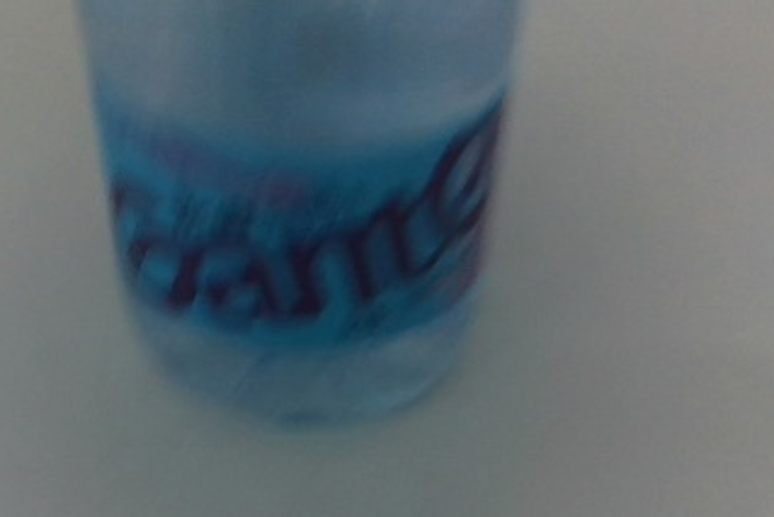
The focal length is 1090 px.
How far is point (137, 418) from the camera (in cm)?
19.6
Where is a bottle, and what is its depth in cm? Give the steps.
Position in the image: (263, 222)
Edge pixels: (110, 189), (491, 189)
Span in pixels = 491 − 110 = 381 px
True span ≈ 6.0 cm
Depth = focal length × true span / span in pixels = 1090 × 6.0 / 381 = 17.2 cm
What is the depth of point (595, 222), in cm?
24.6
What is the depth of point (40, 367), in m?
0.206
